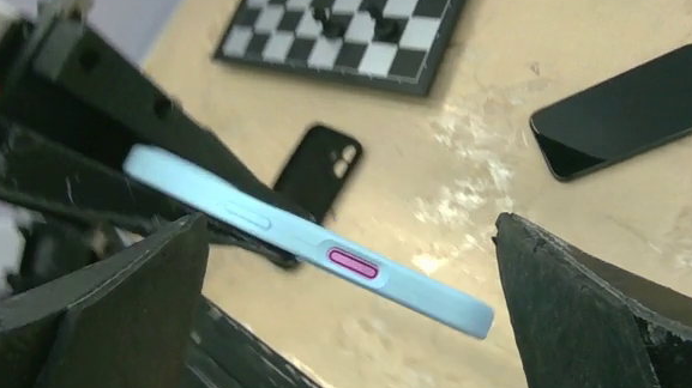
does the gripper's pointing line pass within 38 millimeters of the light blue case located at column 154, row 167
Answer yes or no.
no
What is the forward (approach-axis) distance from the jaw tips to the phone located at column 677, row 95 (mm)?
234
The phone located at column 677, row 95, left or right of the fingertips, and how much (mm)?
right by 258
What's the approach distance from the fingertips to the light blue case (mm)?
44
